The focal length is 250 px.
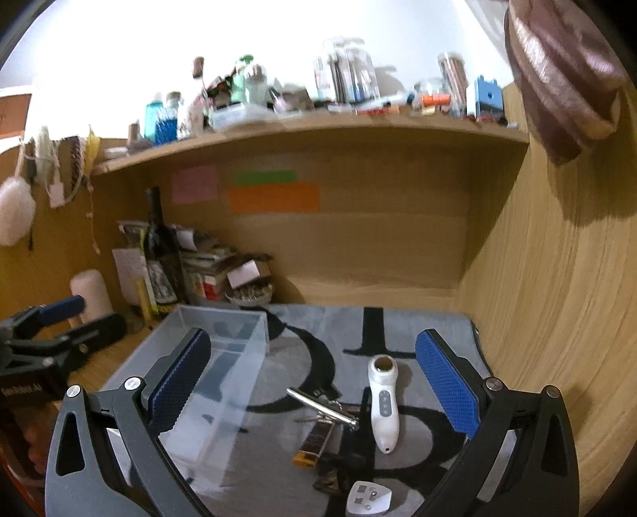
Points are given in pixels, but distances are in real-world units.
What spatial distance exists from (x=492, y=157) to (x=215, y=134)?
427 millimetres

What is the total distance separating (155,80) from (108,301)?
638 millimetres

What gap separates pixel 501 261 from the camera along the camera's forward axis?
299 millimetres

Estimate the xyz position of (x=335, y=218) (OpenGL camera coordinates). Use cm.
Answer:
(4.9, 9.4, -50.0)

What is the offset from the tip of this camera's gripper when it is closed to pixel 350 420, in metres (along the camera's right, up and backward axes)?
(0.043, -0.144, -0.111)

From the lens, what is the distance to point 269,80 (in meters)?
0.430

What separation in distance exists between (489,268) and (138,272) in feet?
2.341

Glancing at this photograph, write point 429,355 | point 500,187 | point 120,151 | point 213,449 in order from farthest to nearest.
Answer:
point 120,151, point 500,187, point 213,449, point 429,355

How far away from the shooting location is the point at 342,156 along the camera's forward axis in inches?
17.79

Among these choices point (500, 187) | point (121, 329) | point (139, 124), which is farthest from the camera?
point (139, 124)

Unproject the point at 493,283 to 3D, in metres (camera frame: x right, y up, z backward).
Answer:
(0.297, -0.033, -0.323)

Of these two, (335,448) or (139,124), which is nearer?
(335,448)

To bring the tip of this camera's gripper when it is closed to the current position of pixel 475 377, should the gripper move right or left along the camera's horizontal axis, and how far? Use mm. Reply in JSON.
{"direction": "right", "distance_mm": 57}

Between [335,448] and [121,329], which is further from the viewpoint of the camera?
[335,448]

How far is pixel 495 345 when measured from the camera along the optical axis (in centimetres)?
29.1

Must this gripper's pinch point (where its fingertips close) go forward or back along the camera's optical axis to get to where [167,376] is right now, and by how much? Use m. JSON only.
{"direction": "back", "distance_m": 0.059}

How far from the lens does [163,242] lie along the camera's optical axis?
398 mm

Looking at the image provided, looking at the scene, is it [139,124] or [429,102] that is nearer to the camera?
[429,102]

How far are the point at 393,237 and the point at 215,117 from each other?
0.395 metres

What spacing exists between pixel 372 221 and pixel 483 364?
346 millimetres

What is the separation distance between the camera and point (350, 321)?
0.465 meters

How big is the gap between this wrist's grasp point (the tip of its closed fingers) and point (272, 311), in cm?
38.0

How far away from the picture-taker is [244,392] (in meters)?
0.268

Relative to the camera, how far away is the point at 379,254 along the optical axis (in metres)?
0.505

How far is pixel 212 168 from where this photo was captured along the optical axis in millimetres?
509

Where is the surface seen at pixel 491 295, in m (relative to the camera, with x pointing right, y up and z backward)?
(0.298, -0.053, -0.326)

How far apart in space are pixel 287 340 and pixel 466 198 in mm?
451
